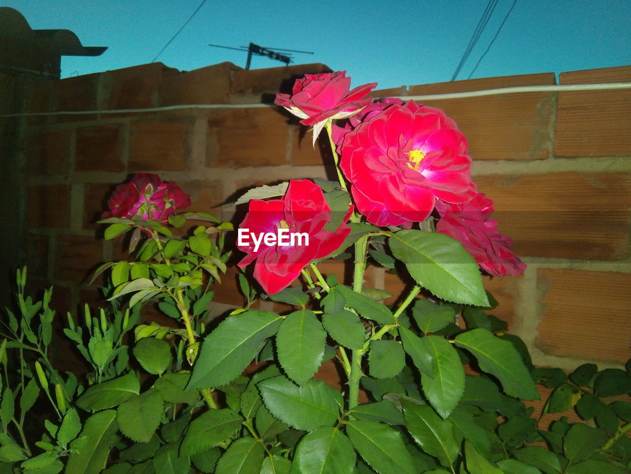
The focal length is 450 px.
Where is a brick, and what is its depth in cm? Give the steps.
Position in the image: (499, 115)
Edge pixels: (408, 93), (547, 128)
Apparent span = √((547 - 408)² + (128 - 93)²) = 143 px
Actual span ≈ 18.4 cm
Distance = focal length × actual span / apparent span = 450 × 18.4 / 143 = 57.9 cm
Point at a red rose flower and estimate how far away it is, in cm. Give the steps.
Position in the image: (405, 164)
Edge pixels: (347, 178), (466, 148)
Apparent span = √((466 - 347)² + (178 - 148)²) = 123 px
Actual span ≈ 8.8 cm
Distance = focal length × actual span / apparent span = 450 × 8.8 / 123 = 32.2 cm
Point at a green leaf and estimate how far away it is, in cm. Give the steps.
Position in the image: (439, 266)
Edge pixels: (396, 233), (488, 300)
Apparent span = √((488 - 396)² + (300 - 233)²) = 114 px
Actual span ≈ 8.0 cm
Distance = focal length × actual span / apparent span = 450 × 8.0 / 114 = 31.6 cm
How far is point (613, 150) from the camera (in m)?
0.53
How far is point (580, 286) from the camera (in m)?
0.56
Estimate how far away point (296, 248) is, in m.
0.33
